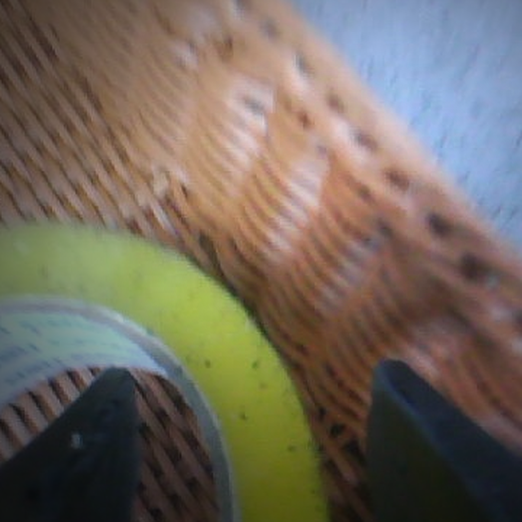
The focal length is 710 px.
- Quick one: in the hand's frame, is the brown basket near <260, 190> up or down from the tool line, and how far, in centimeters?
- Shift 2.5cm up to line up.
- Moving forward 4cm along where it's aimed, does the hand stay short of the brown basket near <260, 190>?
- Yes.
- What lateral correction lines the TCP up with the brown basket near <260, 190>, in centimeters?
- From here, 0.5cm to the right.
